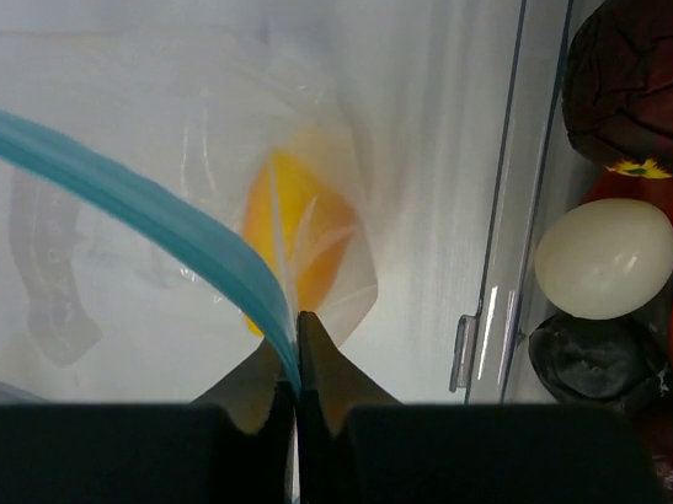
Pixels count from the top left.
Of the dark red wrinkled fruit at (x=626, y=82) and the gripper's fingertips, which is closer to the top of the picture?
The dark red wrinkled fruit at (x=626, y=82)
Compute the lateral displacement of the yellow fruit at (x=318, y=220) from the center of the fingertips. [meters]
Right 0.011m
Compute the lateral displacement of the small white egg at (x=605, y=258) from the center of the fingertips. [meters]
Right 0.121m
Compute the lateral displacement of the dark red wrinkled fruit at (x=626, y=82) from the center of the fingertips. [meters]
Right 0.108m
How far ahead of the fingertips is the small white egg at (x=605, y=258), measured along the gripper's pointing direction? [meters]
0.038m
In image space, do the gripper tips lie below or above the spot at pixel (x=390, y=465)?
Above
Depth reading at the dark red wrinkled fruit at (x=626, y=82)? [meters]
0.156m
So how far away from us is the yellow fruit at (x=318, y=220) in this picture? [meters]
0.291m
